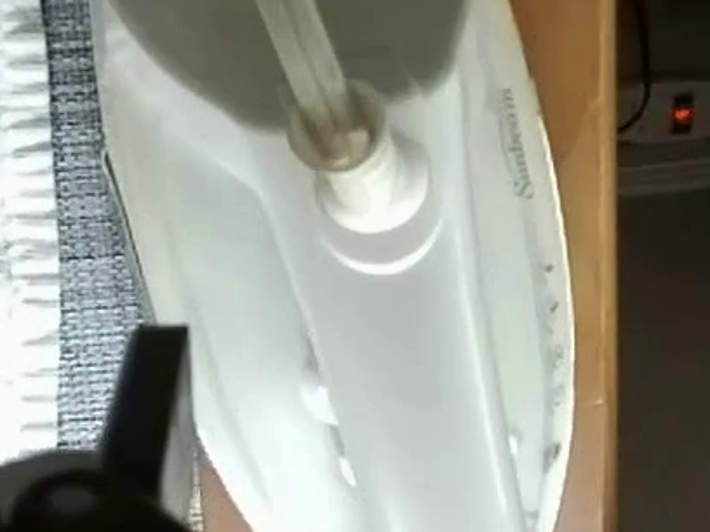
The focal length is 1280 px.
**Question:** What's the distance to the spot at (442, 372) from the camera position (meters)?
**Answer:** 0.244 meters

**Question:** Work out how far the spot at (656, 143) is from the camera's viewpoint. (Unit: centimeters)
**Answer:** 99.0 centimeters

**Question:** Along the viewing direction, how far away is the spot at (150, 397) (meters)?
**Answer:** 0.134 meters

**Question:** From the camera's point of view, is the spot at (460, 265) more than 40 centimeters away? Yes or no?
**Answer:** no

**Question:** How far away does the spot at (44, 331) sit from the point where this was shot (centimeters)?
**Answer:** 36.0 centimeters

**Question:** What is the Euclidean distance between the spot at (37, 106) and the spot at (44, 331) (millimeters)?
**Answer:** 66 millimeters

